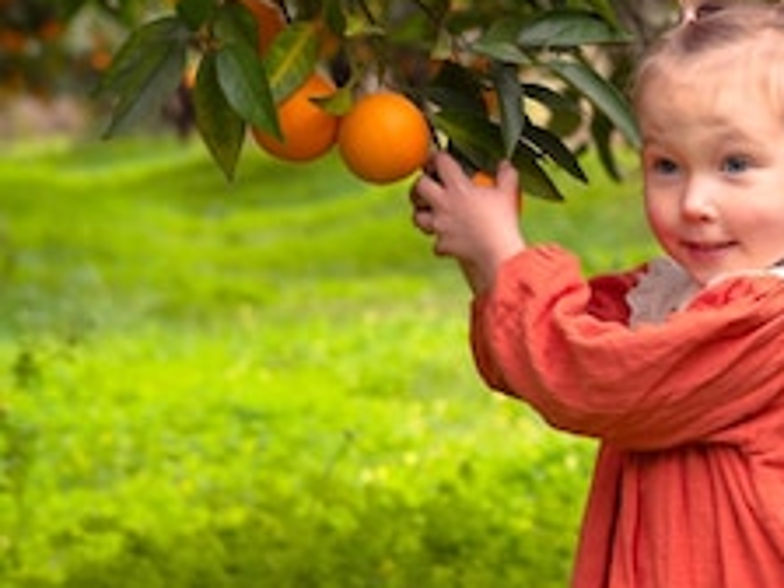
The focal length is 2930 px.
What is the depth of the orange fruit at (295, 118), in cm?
262.7
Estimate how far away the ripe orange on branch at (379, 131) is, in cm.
257.2
